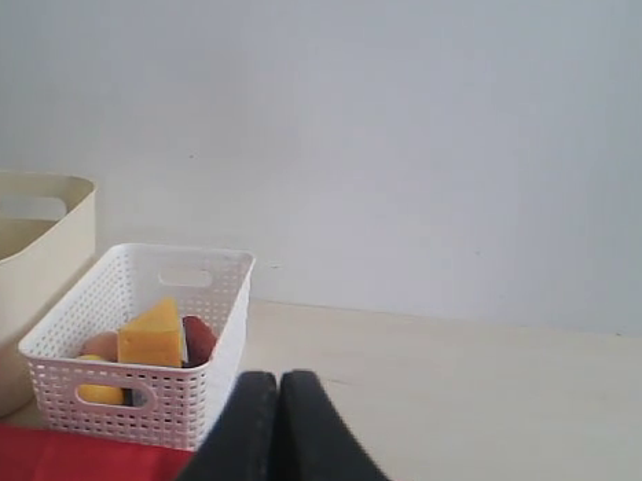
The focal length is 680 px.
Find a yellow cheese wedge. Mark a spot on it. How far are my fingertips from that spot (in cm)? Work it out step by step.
Where the fingertips would meet: at (282, 421), depth ≈ 12.0 cm
Yellow cheese wedge: at (149, 340), depth ≈ 53.1 cm
Ahead = object depth - fingertip depth = 53.1 - 12.0 = 41.1 cm
Right of the fingertips ≈ -9.9 cm
Down from the fingertips ≈ 5.1 cm
Distance = sqrt(ahead^2 + right^2 + down^2) = sqrt(41.1^2 + (-9.9)^2 + 5.1^2) = 42.6 cm
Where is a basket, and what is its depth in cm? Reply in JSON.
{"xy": [183, 401], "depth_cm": 49.1}
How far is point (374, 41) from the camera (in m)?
0.628
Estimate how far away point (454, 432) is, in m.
0.561
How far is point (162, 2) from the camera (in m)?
0.648
